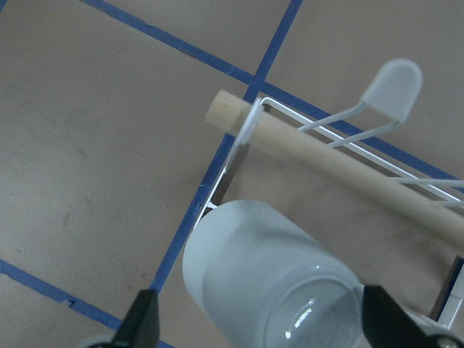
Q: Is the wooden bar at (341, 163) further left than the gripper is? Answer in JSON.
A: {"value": false}
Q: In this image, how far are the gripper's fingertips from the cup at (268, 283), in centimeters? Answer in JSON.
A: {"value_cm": 3.0}
